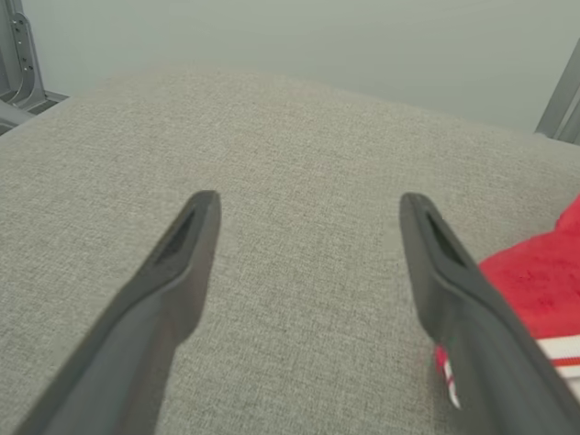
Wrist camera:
Work out how far the point at <513, 336> is from the camera's viewpoint. Use centimetres. A rough figure will do.
7
What's the camera depth reading for the point at <12, 69> (centimetres)? A rough figure will do.
89
I want to know how far the point at <513, 336> is from the point at <304, 375>. Use centimetres. A rough figure will do.
14
Estimate the distance from the camera to the point at <444, 34>. Use centimetres. A rough figure will do.
65
Which is nearer in depth, the point at <356, 249> or the point at <304, 375>?
point at <304, 375>
